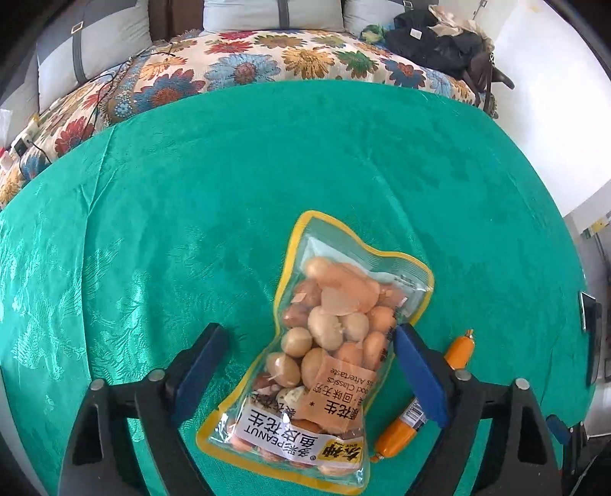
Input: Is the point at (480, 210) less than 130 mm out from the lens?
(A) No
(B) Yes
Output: (A) No
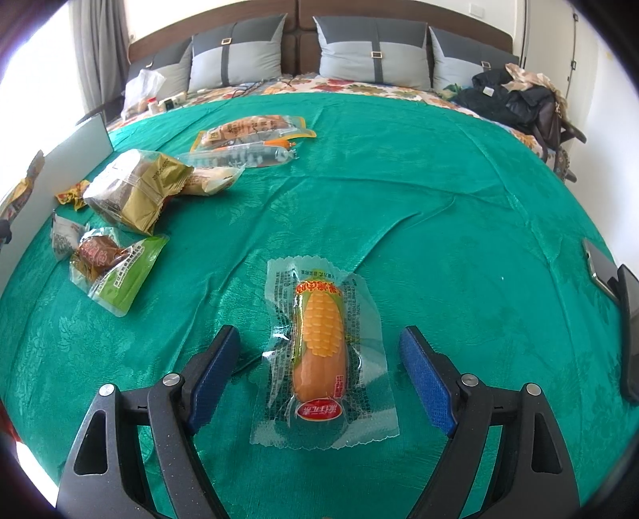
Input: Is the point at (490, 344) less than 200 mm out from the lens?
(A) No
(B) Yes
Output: (B) Yes
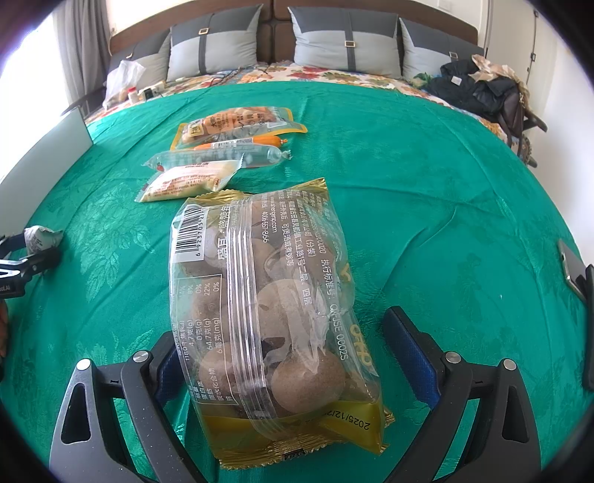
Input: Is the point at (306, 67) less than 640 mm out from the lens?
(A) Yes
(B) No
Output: (B) No
